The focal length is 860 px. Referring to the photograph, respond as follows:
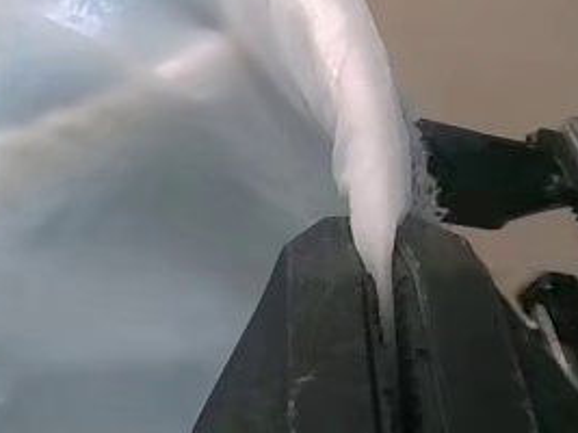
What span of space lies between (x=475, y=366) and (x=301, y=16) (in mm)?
51

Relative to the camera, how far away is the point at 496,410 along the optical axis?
6.5 cm

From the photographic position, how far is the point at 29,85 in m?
0.108

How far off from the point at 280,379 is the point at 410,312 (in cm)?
1.4

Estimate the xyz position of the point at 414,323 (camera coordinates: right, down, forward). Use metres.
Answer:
(0.011, 0.009, 0.073)

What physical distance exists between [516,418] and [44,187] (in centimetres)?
6.6

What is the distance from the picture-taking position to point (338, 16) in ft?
0.331

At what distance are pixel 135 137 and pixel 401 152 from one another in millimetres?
36

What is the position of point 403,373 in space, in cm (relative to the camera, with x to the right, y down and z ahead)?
(0.9, 1.3, 7.1)

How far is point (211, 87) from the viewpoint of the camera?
0.110 metres

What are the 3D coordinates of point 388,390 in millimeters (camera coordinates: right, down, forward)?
(8, 14, 69)

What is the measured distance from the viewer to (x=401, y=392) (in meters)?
0.070

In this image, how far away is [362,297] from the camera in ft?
0.251

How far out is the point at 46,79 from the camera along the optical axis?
10.8 cm

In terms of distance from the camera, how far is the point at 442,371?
0.068 metres

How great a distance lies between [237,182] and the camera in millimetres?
110
